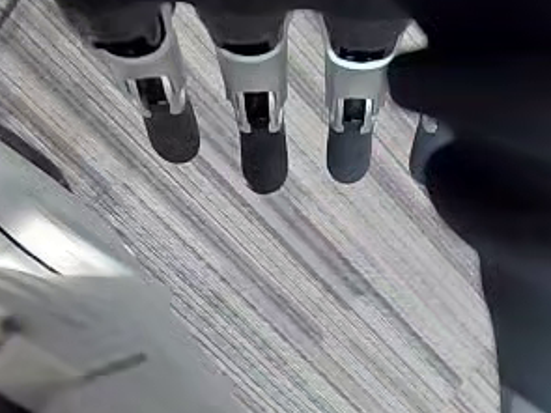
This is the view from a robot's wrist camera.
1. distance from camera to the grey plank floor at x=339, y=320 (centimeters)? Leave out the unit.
64.0
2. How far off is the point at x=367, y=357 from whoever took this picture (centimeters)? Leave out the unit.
64.5
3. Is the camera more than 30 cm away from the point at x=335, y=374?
yes
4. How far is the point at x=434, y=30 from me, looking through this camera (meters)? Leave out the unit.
0.070
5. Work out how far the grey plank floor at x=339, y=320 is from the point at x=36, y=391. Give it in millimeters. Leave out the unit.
508
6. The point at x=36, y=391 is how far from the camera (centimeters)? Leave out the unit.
15.8
